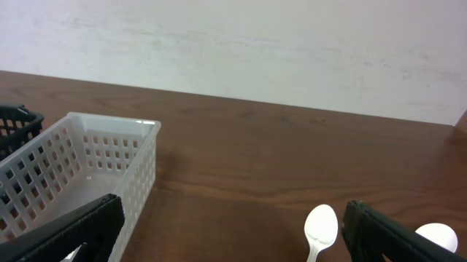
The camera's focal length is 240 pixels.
> Which vertical rule-of-thirds line is the white basket @ (78,164) farther from: right or left?
Right.
> Would the white basket @ (78,164) mostly fit inside a crop of the image's left half?
Yes.
